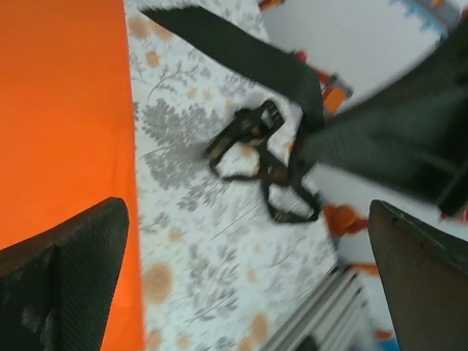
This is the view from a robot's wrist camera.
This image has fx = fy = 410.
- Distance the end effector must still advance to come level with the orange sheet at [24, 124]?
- Estimated 12.9 cm.
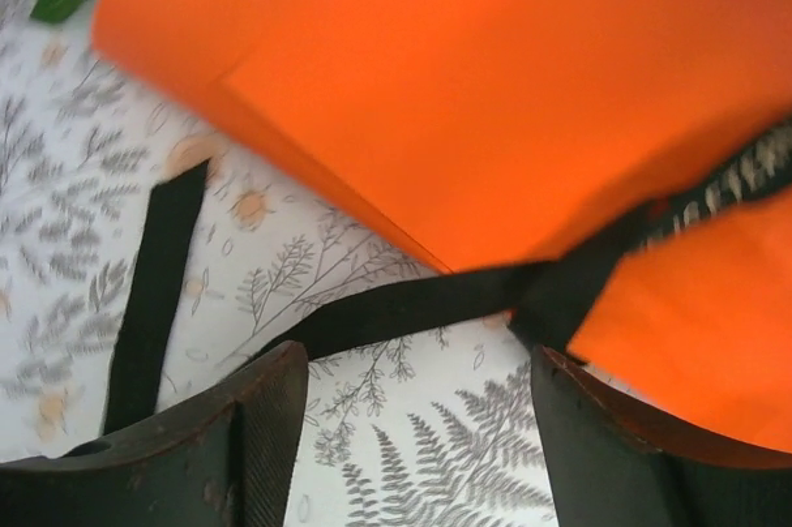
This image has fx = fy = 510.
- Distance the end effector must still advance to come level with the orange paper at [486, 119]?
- Estimated 11.2 cm.
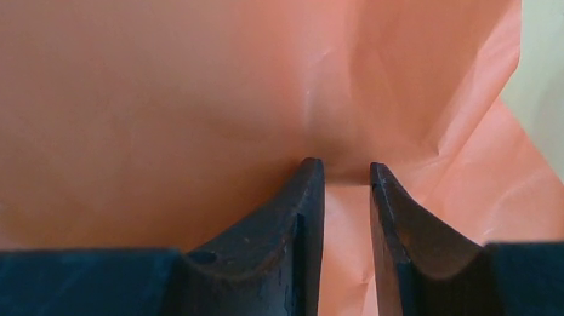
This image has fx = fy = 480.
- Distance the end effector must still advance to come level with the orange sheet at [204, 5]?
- Estimated 1.5 cm.
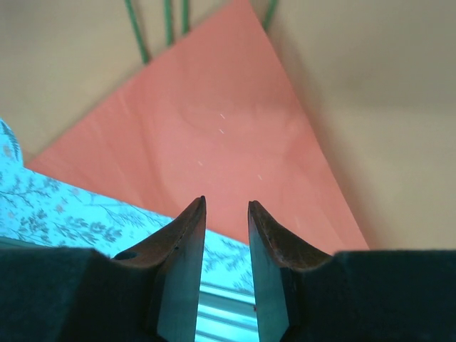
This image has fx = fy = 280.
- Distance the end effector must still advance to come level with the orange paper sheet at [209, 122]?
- Estimated 10.8 cm.
